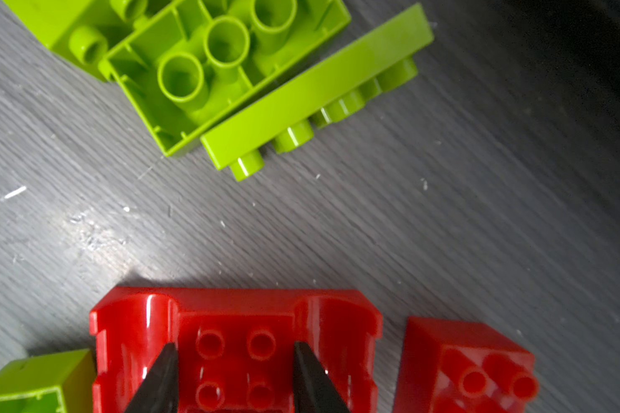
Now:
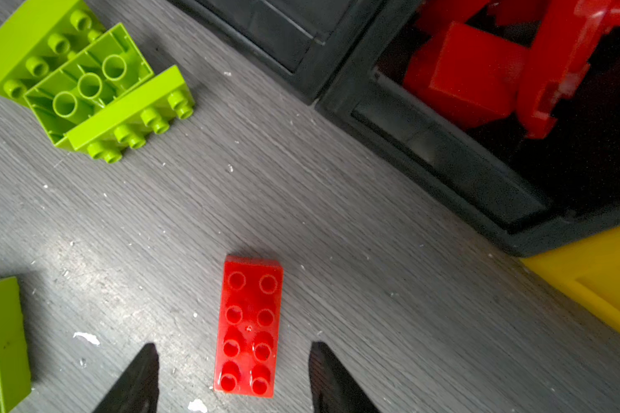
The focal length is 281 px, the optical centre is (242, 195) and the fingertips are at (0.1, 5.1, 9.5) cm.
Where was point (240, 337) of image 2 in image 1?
out of view
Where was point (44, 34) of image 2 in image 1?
out of view
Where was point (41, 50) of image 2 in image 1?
out of view
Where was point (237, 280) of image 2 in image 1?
[475, 381]
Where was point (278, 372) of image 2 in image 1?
out of view
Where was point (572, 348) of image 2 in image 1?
out of view
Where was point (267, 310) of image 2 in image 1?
out of view
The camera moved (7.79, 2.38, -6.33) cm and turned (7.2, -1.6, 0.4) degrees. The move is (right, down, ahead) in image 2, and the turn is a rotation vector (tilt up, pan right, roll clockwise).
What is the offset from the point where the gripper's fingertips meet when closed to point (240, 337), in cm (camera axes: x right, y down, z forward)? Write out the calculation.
Match in image 1: out of view, so can't triangulate
Depth by eye: about 14.4 cm
Right of the camera: about -0.1 cm
Down from the camera: about 6.8 cm
From the fingertips = (right, down, depth) - fingertips = (-0.1, 6.8, 14.4) - (0.1, 5.1, 9.5) = (-0.2, 1.7, 4.9) cm
Between the fingers? no
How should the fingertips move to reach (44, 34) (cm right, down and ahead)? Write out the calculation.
Match in image 1: out of view, so can't triangulate
Depth by eye: about 13.9 cm
Right of the camera: about -9.8 cm
Down from the camera: about -7.5 cm
From the fingertips = (right, down, depth) - fingertips = (-9.8, -7.5, 13.9) - (0.1, 5.1, 9.5) = (-9.9, -12.6, 4.4) cm
Between the fingers? no
